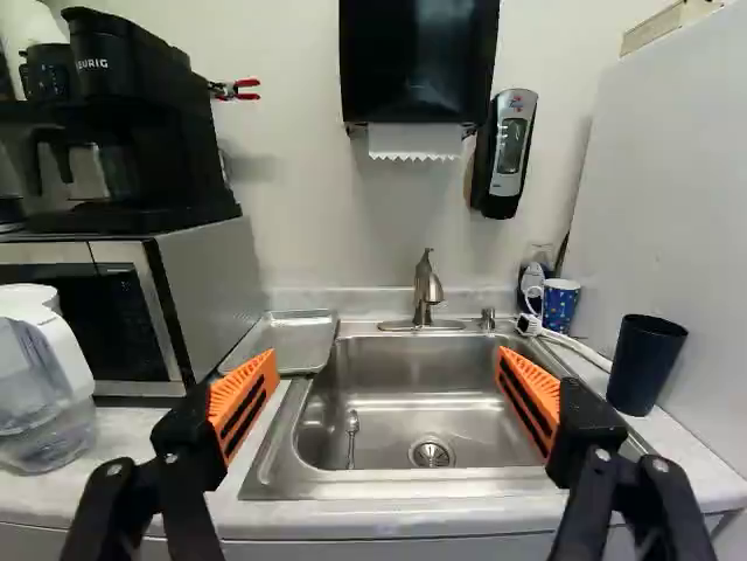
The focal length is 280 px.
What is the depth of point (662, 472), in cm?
9.5
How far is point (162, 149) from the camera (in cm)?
52.5
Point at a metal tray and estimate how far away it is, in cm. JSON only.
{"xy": [299, 336], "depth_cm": 77.7}
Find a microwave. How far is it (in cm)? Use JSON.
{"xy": [156, 306], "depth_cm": 45.1}
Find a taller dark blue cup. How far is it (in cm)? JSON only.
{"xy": [649, 341], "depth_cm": 44.8}
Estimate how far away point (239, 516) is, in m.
0.355
